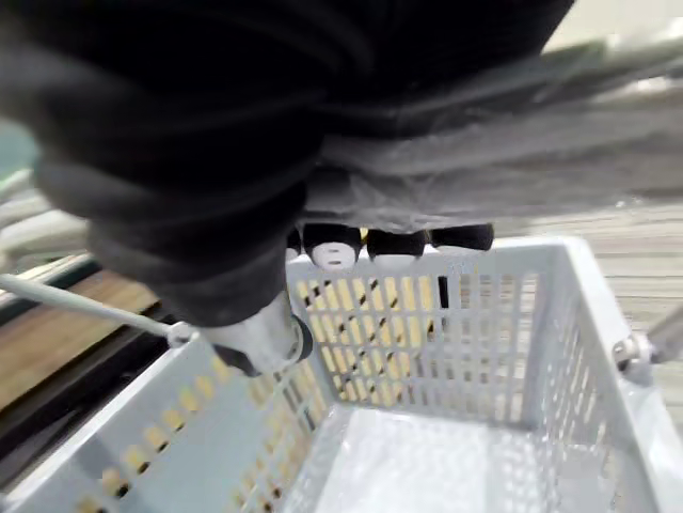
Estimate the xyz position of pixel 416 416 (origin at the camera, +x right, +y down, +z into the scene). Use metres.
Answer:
(0.094, 0.165, 0.360)

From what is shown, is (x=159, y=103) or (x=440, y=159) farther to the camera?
(x=440, y=159)

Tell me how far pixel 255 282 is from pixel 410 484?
1.053 ft

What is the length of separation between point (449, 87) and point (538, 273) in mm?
227

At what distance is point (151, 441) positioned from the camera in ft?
0.684

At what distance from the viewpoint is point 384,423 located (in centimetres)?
36.3

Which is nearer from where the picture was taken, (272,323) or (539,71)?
(539,71)

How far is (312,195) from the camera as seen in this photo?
0.255ft

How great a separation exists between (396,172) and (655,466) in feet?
0.402

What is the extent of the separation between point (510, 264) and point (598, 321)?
0.303 feet

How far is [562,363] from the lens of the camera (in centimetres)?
22.0

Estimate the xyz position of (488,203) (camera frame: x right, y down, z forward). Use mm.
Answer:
(35, -15, 72)

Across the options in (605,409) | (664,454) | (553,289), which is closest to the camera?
(664,454)

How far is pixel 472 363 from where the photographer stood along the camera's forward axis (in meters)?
0.311

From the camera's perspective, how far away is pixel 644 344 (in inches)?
5.01

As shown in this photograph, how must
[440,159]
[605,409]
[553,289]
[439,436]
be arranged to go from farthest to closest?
[439,436] → [553,289] → [605,409] → [440,159]

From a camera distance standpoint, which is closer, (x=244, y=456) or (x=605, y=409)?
(x=605, y=409)

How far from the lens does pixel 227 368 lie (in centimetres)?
26.8

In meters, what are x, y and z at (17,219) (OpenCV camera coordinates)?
(-0.099, -0.015, 0.099)

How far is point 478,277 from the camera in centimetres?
25.6

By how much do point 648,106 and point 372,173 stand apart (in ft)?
0.163

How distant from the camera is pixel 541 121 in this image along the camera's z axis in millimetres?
60
